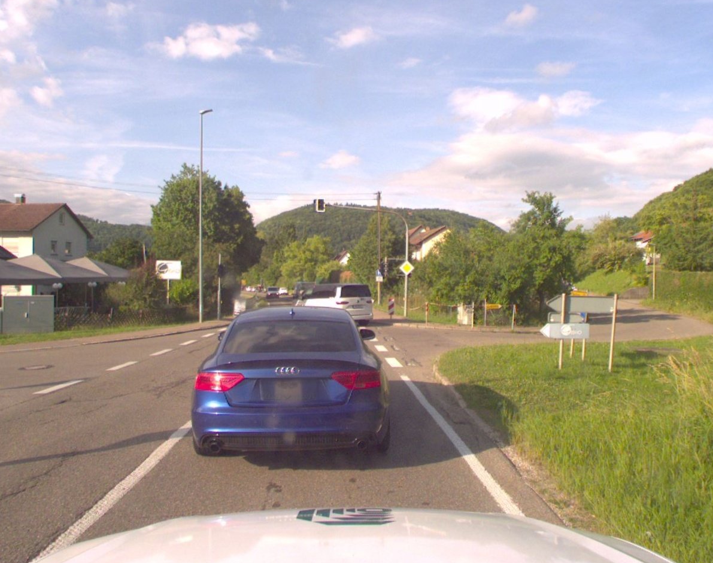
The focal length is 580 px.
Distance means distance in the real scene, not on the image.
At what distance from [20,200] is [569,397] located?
185 feet

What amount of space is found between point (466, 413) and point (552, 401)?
1.36 meters

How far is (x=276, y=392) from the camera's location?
15.9ft

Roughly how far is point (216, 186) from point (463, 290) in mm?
50741

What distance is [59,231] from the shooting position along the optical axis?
51.5m

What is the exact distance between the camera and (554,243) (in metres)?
27.2

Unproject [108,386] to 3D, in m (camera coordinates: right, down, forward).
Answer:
(-4.33, 1.80, 9.92)

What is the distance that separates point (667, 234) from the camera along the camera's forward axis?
194ft

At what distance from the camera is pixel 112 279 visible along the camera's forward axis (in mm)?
34996

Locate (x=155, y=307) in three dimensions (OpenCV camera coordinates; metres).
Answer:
(-10.17, 1.32, 28.78)

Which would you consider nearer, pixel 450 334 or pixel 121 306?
pixel 450 334

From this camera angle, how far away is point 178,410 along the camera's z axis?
7608 millimetres

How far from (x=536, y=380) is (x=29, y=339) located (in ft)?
59.6

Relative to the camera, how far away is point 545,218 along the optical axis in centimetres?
2831

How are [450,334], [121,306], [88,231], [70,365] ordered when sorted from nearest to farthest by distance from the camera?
[70,365] → [450,334] → [121,306] → [88,231]

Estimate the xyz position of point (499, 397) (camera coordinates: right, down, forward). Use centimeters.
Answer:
(196, 159, 808)

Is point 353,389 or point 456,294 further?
point 456,294

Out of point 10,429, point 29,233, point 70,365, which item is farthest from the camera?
point 29,233

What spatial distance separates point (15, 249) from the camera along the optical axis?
4808 centimetres

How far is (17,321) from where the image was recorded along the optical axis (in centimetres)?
2254

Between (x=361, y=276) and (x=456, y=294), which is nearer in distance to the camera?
(x=456, y=294)

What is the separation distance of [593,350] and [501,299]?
1141 centimetres

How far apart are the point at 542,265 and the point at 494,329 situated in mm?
6070
